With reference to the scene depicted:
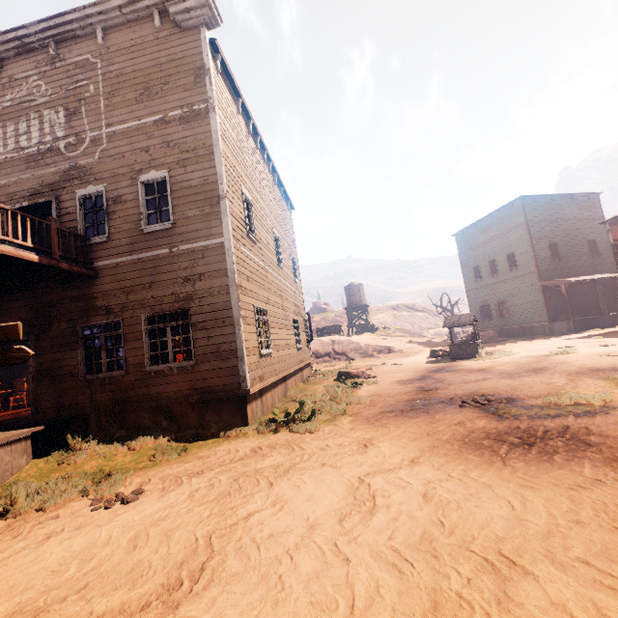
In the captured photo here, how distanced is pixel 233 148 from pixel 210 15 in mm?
3531

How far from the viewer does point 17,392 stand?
14359 millimetres

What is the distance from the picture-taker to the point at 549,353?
507 inches

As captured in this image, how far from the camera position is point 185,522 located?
12.3 feet

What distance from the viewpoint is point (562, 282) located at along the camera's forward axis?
72.9ft

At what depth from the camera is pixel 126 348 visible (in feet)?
27.7

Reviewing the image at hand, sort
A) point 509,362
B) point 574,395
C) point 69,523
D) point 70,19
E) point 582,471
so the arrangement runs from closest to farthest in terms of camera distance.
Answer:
point 582,471, point 69,523, point 574,395, point 70,19, point 509,362

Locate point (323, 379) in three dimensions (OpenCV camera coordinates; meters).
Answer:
(0.75, 3.58, 15.59)

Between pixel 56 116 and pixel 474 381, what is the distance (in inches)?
610

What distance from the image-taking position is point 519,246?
2520 centimetres

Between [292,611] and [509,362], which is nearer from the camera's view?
[292,611]

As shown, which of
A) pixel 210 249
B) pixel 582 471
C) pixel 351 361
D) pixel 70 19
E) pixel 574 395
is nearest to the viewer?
pixel 582 471

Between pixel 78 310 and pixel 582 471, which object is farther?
pixel 78 310

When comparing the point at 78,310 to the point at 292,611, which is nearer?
the point at 292,611

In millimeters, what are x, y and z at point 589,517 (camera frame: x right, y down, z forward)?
(2571, 1907, 2832)

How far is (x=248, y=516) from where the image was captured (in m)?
3.72

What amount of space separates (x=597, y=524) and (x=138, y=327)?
931 centimetres

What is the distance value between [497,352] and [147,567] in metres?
17.5

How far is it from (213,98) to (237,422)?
8945 millimetres

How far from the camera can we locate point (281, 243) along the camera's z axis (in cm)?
1562

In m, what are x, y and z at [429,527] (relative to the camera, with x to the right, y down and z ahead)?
(1.17, 2.12, 3.00)

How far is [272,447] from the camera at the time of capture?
6191 mm

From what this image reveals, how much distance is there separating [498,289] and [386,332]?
1375cm
